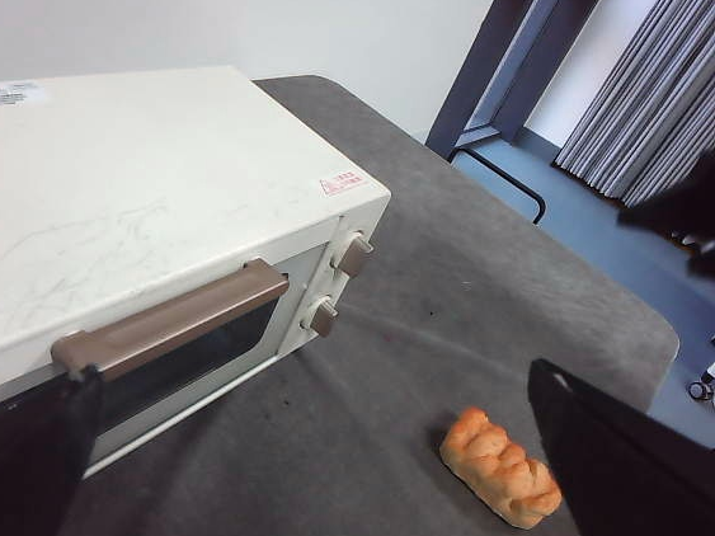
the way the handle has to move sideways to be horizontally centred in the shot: right.
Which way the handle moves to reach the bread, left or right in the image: right.
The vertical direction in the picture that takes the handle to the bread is down.
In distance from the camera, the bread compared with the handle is farther.
